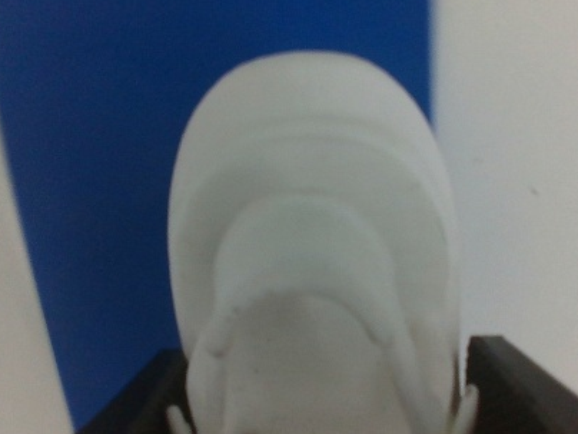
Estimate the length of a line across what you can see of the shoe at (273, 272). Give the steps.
True size ~ 6.8 cm
Edge pixels: (170, 272), (455, 272)
Apparent size = 455 - 170 = 285 px
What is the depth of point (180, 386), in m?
0.106
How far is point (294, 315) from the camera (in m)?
0.109
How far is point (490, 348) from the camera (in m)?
0.108
